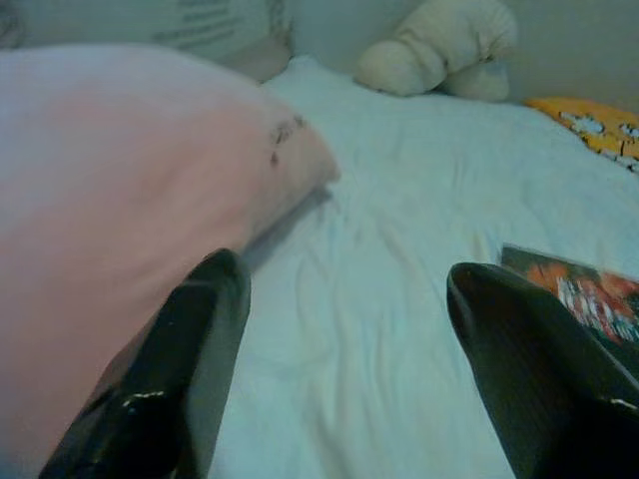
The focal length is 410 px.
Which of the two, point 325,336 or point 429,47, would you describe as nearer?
point 325,336

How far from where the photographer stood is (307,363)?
280 millimetres

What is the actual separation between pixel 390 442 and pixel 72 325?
0.629 ft

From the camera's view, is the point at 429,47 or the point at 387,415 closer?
the point at 387,415

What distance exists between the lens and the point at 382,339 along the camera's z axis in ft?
1.02

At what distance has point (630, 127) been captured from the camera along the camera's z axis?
1.11 metres

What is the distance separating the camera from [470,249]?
44.4 centimetres

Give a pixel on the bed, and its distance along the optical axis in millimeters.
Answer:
[400,248], 423 millimeters

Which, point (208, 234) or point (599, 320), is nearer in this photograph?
point (208, 234)

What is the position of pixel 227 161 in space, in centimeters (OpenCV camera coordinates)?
(-6.1, -5.1, 27.2)

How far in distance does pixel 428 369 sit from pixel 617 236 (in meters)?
0.42

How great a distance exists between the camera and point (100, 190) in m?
0.21

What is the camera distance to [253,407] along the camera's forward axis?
0.25 m

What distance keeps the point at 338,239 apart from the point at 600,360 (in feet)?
1.17

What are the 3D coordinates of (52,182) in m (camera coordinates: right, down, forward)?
(-0.135, -0.028, 0.204)

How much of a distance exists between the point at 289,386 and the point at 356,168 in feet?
1.27

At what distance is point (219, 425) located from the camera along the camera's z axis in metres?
0.08

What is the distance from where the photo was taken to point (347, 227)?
44.2cm
